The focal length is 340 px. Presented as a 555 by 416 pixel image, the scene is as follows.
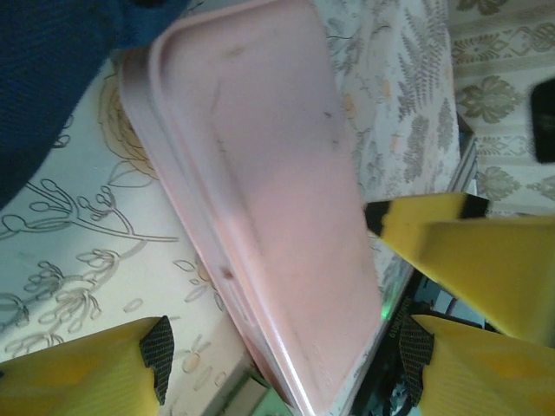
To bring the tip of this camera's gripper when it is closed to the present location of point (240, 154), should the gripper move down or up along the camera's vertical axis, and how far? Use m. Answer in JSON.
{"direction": "up", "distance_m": 0.053}

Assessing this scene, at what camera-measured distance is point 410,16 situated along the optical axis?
0.276 m

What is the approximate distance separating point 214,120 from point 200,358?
106 mm

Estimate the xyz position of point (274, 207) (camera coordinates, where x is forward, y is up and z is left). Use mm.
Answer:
(131, 0, 2)

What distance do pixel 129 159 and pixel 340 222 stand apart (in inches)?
3.96

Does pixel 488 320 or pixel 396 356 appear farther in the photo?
pixel 396 356

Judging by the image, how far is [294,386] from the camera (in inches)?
6.38

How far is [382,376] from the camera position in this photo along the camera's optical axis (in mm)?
296

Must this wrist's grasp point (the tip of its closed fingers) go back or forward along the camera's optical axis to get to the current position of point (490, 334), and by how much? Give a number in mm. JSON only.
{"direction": "back", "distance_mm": 19}

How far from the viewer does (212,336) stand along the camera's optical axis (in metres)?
0.154

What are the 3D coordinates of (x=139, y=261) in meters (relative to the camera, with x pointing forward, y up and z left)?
(0.123, -0.019, 0.052)

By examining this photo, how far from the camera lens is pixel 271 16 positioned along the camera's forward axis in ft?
0.399

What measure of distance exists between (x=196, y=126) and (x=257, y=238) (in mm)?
46

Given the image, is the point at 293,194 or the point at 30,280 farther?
the point at 293,194

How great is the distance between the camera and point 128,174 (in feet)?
0.384

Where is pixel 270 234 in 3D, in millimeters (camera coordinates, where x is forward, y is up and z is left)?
(130, -10, 4)

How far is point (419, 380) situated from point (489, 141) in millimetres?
500

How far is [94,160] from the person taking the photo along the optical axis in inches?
4.26

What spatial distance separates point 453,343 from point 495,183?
0.541 metres

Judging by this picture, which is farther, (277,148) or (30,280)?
(277,148)

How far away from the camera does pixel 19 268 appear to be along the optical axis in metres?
0.096

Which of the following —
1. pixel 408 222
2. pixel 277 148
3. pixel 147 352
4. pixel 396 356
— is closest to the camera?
pixel 147 352

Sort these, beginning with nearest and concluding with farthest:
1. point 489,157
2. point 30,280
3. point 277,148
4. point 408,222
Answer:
point 30,280
point 277,148
point 408,222
point 489,157

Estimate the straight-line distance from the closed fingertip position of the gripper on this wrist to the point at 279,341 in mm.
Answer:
58

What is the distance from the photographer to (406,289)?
0.336 meters

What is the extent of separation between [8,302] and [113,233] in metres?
0.034

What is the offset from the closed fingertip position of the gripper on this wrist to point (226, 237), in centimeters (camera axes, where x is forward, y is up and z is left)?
(2.5, 2.4, 2.1)
